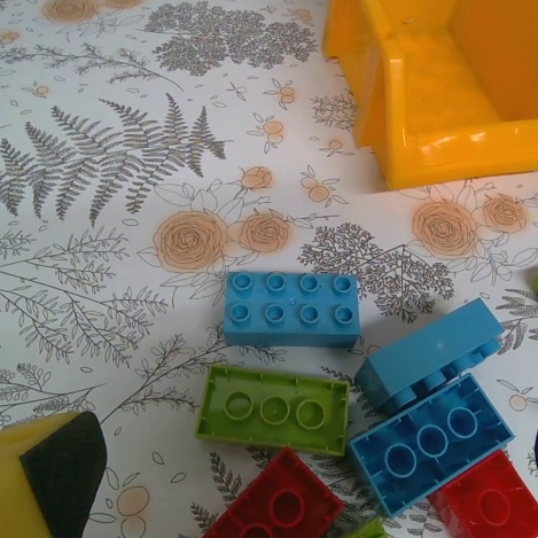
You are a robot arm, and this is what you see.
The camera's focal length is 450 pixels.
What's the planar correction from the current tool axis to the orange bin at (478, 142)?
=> To line the gripper up with the orange bin at (478, 142) in its own frame, it should move 9.1 cm right and 2.6 cm up.
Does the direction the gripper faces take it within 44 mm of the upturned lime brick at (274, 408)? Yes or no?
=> No.
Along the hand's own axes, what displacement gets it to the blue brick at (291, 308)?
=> In the gripper frame, the offset from the fingertips to the blue brick at (291, 308) is 1.1 cm left, 3.7 cm down and 11.2 cm forward.
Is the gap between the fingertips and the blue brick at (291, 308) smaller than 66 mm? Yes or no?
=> No.
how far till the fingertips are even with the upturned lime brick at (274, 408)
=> That'd be 8.1 cm.
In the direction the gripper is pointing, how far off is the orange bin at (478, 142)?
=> 18.4 cm.
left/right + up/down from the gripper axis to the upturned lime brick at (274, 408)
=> The in-plane displacement from the gripper axis to the upturned lime brick at (274, 408) amounts to 1.8 cm left and 7.1 cm down.
